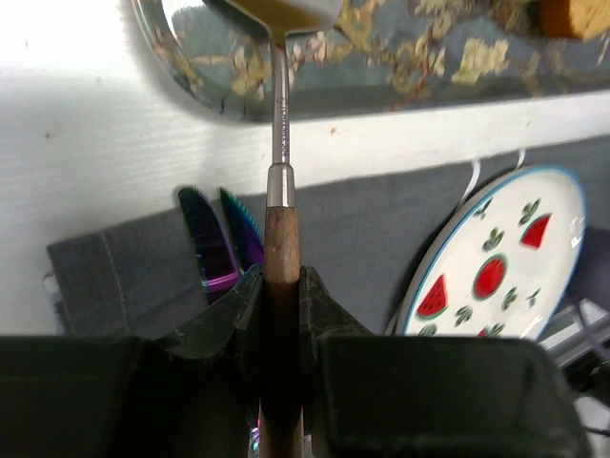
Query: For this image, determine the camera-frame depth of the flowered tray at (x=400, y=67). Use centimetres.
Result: Approx. 18.6 cm
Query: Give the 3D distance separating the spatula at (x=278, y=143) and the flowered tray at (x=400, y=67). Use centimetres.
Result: Approx. 9.5 cm
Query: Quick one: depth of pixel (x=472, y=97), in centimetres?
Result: Approx. 22.0 cm
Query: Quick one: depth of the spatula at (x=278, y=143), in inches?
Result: Approx. 5.2 in
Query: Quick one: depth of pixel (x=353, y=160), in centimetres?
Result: Approx. 19.6 cm
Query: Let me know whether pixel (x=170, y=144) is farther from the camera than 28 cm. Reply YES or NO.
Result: NO
